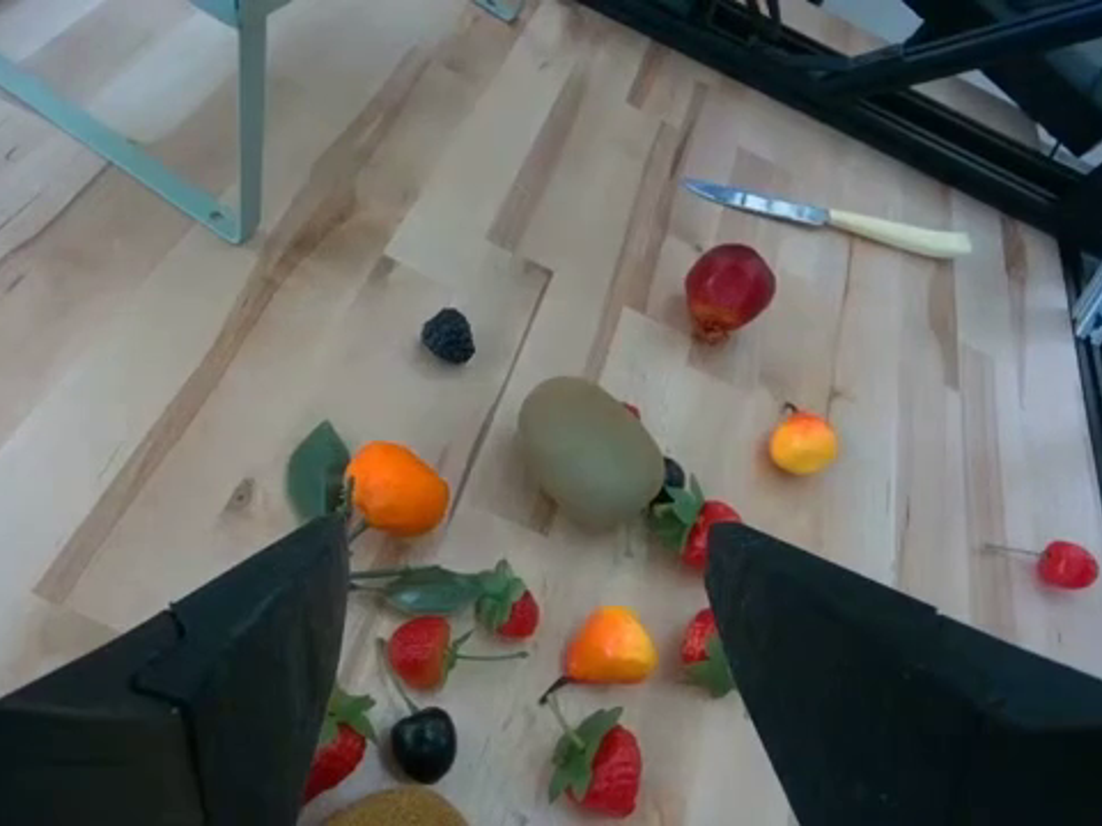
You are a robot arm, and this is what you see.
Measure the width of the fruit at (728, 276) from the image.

4.6 centimeters

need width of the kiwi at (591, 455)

6.9 centimeters

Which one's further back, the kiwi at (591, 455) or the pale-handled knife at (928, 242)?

the pale-handled knife

